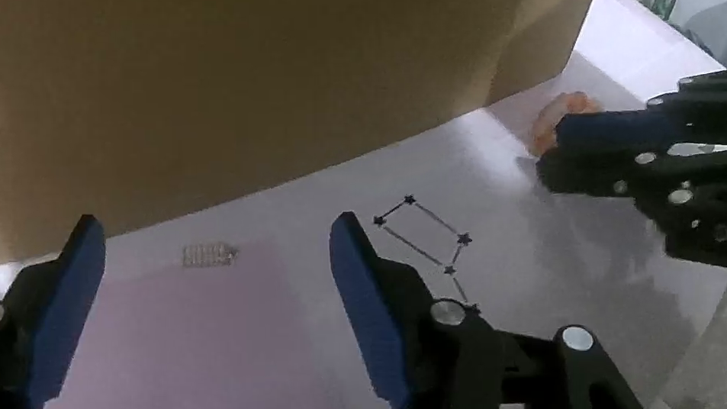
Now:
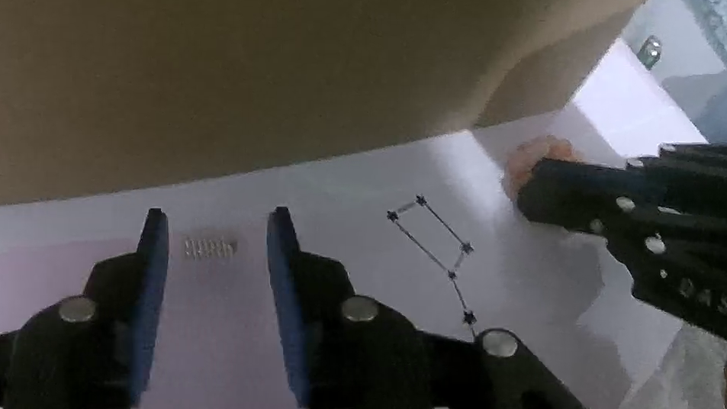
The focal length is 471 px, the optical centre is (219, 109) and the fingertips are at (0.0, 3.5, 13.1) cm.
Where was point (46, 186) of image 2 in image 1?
[44, 240]
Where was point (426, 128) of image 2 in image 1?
[436, 115]
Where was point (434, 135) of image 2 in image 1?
[448, 119]
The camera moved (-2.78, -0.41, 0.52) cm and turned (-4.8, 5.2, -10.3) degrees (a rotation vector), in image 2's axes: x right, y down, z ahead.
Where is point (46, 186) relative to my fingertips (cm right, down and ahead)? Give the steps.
In image 1: (44, 240)
Lens distortion: too large to triangulate
Estimated depth ≈ 14.5 cm
Right of the camera ≈ -5.7 cm
Down from the camera ≈ 2.5 cm
From the fingertips = (right, down, depth) - fingertips = (-5.7, 2.5, 14.5) - (0.0, 3.5, 13.1) = (-5.7, -1.0, 1.4) cm
Between the fingers? no
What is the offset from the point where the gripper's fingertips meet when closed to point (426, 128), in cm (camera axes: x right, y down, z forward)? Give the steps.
In image 1: (436, 115)
Lens distortion: too large to triangulate
Estimated depth ≈ 18.5 cm
Right of the camera ≈ 8.8 cm
Down from the camera ≈ 0.8 cm
From the fingertips = (right, down, depth) - fingertips = (8.8, 0.8, 18.5) - (0.0, 3.5, 13.1) = (8.8, -2.7, 5.4) cm
Between the fingers? no
